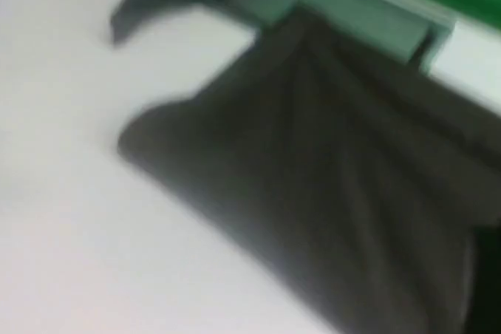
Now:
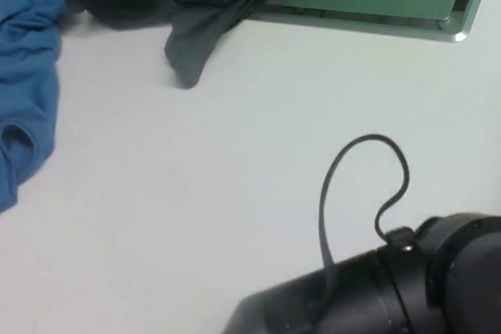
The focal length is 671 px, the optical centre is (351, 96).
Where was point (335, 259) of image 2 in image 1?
hidden
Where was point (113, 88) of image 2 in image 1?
[47, 34]
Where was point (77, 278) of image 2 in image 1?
out of view
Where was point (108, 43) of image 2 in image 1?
out of view
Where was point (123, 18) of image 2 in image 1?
out of view
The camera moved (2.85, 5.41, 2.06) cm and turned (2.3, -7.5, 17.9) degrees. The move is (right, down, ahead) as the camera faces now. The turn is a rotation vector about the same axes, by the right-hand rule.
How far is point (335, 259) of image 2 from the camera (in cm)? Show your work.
Same point in image 1: hidden, so can't triangulate
Estimated depth ~ 51.9 cm
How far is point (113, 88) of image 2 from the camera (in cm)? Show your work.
Same point in image 1: (47, 34)
Lens distortion: small
With the camera's turn undone = (47, 34) rotated by (-2.3, 7.5, -17.9) degrees = (146, 141)
Disparity in y = 141 - 88 = 53 px
Pixels from centre = 141 - 96 = 45 px
Depth = (focal length * move down - pixels from centre * move ahead) / disparity = (671 * 5.41 - 45 * 2.06) / 53 = (3630.11 - 92.7) / 53 = 3537.41 / 53 = 66.7 cm
